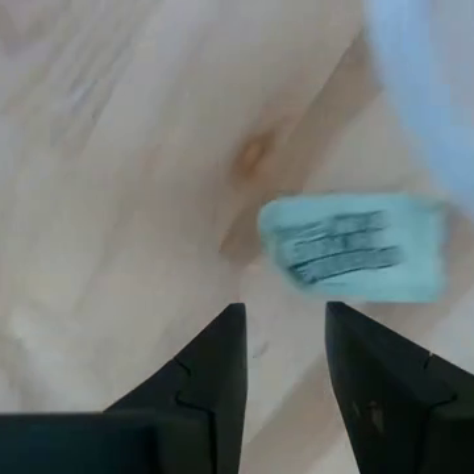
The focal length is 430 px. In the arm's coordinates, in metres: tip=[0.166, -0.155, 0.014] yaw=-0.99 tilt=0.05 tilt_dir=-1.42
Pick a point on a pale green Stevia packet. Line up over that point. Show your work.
Pale green Stevia packet: pixel (353, 246)
Where the gripper would land: (274, 281)
Error right in the image: about 0.022 m
Error up in the image: about 0.012 m
Image right, in the arm's axes = (cos(yaw), sin(yaw)) = (cos(-0.99), sin(-0.99)) = (0.549, -0.836)
Image up, in the arm's axes = (-sin(yaw), cos(yaw)) = (0.836, 0.549)
Move = error right * image right + error up * image up = 0.022 * (0.549, -0.836) + 0.012 * (0.836, 0.549) = (0.022, -0.012) m
Goal = tip + move = (0.166, -0.155) + (0.022, -0.012) = (0.188, -0.167) m
Length of the move = sqrt(0.022^2 + (-0.012)^2) = 0.025 m
Lined up before the move (within 0.02 m)? 0.025 >= 0.02, so no
